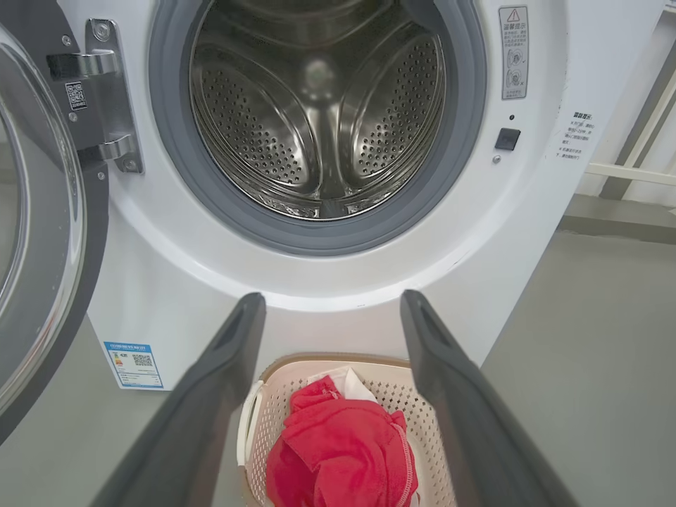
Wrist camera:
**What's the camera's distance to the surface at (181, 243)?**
43.1 centimeters

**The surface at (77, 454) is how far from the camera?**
45.8 centimeters

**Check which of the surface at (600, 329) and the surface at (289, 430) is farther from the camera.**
the surface at (600, 329)

